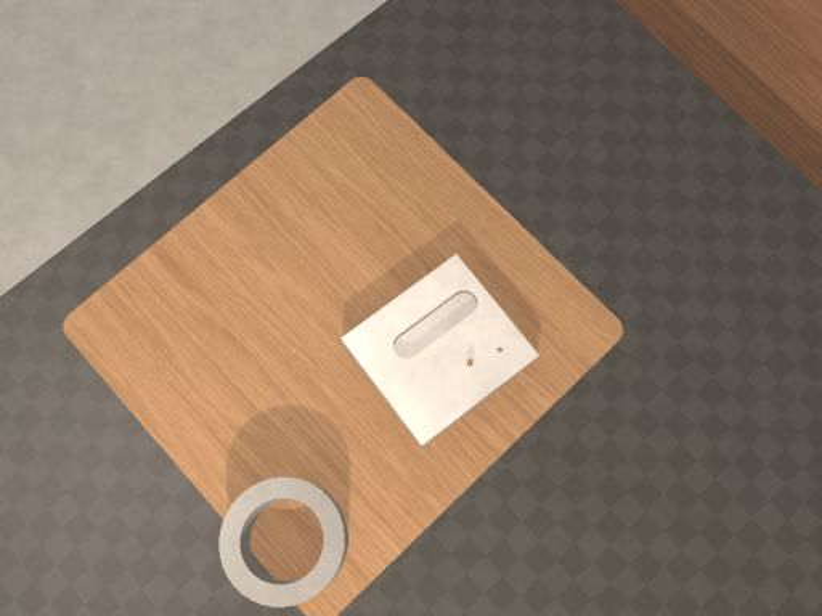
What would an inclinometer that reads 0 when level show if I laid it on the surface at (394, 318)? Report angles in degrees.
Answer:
0
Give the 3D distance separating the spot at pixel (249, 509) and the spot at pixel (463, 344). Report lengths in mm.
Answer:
256
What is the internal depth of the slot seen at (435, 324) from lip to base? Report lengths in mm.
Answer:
11
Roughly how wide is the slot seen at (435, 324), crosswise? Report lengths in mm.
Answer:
26
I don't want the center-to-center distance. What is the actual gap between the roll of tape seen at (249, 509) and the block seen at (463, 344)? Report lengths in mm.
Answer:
98
